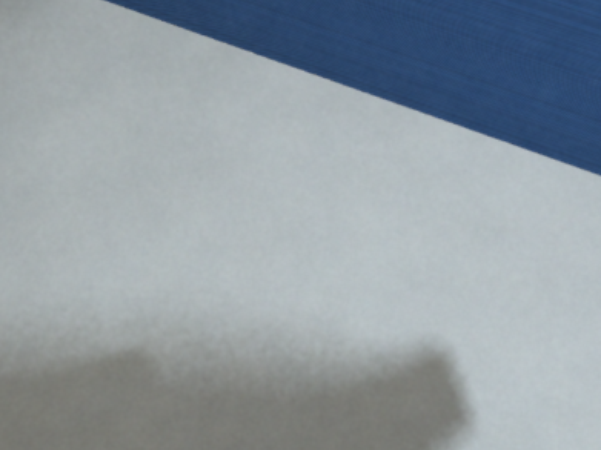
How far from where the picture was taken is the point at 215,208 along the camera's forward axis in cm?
26.3

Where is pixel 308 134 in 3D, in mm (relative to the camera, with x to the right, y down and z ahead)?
(3, -34, 276)

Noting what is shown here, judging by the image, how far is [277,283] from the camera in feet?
0.811

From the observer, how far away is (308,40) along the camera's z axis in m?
0.853

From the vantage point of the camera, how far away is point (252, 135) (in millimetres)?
277

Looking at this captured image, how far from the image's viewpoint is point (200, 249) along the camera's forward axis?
0.255 m

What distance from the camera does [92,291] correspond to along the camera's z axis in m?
0.250

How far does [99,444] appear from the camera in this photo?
226mm

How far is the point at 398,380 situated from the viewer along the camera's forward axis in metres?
0.229

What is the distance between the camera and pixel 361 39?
80.7 centimetres

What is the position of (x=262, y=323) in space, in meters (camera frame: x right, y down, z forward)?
(-0.012, 0.031, 0.241)
